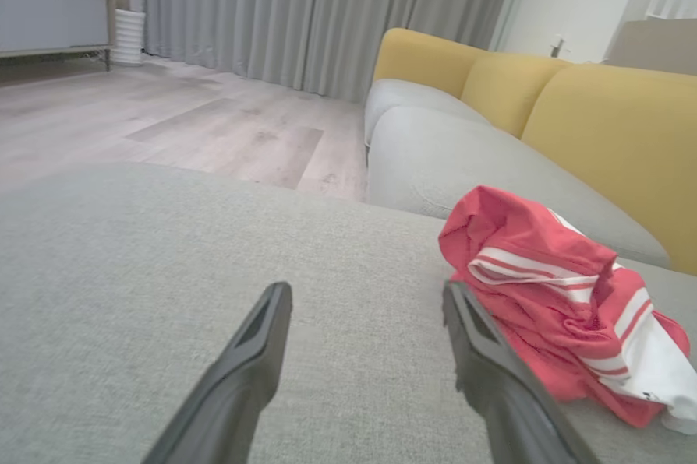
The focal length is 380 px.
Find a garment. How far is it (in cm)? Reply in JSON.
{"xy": [602, 348], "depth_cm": 21.7}
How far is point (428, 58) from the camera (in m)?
2.617
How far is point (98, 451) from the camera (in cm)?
16.6
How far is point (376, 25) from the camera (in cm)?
329.6
